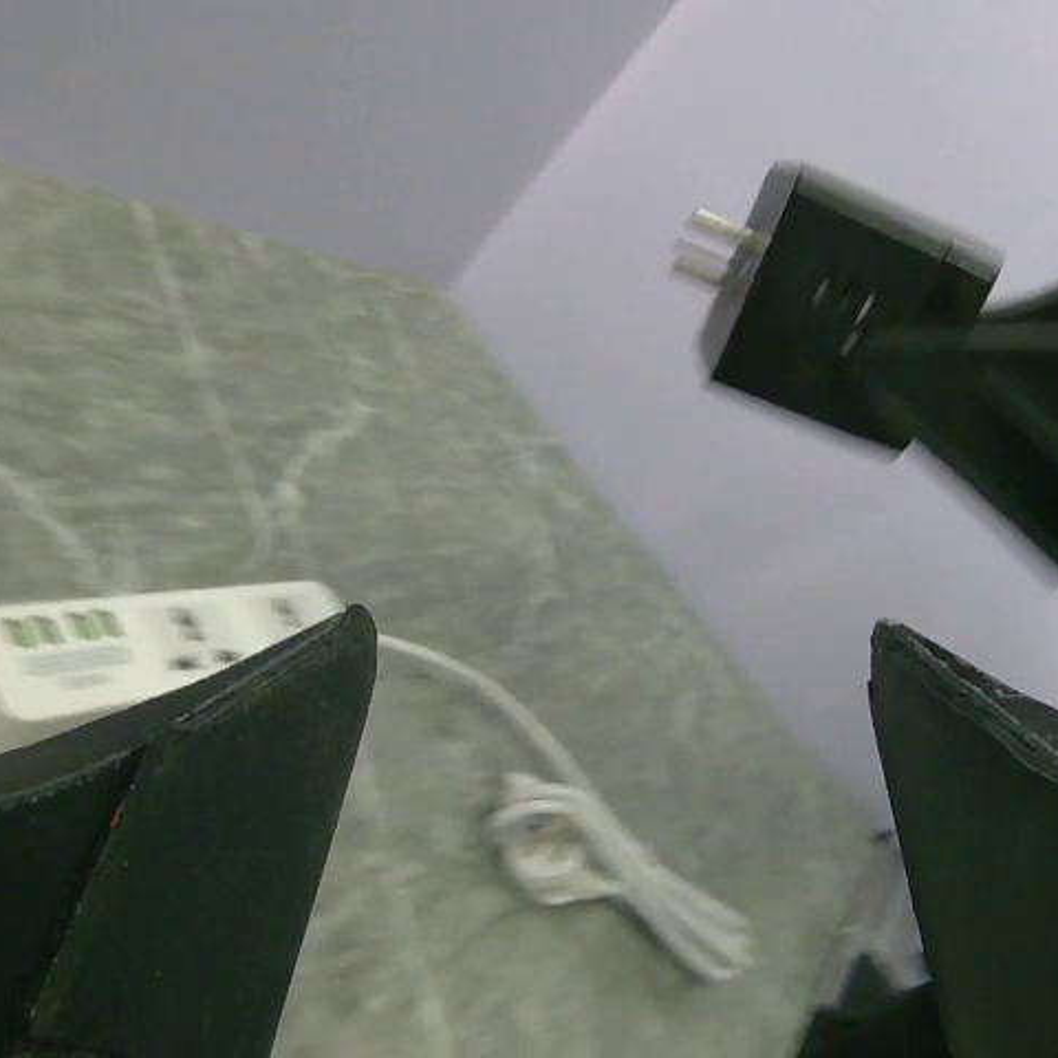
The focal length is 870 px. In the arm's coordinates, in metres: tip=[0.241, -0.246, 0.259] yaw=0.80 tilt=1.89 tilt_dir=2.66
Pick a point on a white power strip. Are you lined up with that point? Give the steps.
White power strip: pixel (62, 662)
Going straight down, the gripper lands: below the image
Gap right in the image: about -0.094 m
Gap up in the image: about 0.128 m
Image right, in the arm's axes = (cos(yaw), sin(yaw)) = (cos(0.80), sin(0.80)) = (0.697, 0.717)
Image up, in the arm's axes = (-sin(yaw), cos(yaw)) = (-0.717, 0.697)
Move = gap right * image right + gap up * image up = -0.094 * (0.697, 0.717) + 0.128 * (-0.717, 0.697) = (-0.157, 0.022) m
Target = tip + move = (0.241, -0.246) + (-0.157, 0.022) = (0.084, -0.224) m
Distance to move = sqrt((-0.157)^2 + 0.022^2) = 0.159 m
Lined up (within 0.02 m)? 0.159 >= 0.02, so no
